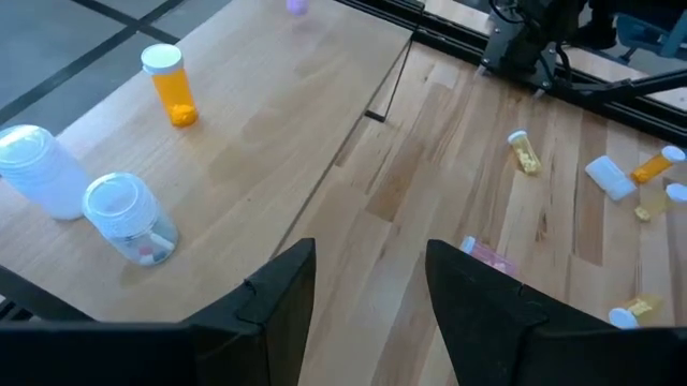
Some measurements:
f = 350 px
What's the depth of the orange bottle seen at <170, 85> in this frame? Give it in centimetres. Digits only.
25.3

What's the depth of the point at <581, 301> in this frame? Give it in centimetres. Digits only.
41.1

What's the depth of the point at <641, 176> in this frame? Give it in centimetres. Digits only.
51.9

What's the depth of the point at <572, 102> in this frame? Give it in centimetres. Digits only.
60.4

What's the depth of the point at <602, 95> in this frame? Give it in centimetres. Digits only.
57.8

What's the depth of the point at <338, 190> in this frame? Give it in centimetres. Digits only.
45.1

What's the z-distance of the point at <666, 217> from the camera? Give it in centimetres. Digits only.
49.7

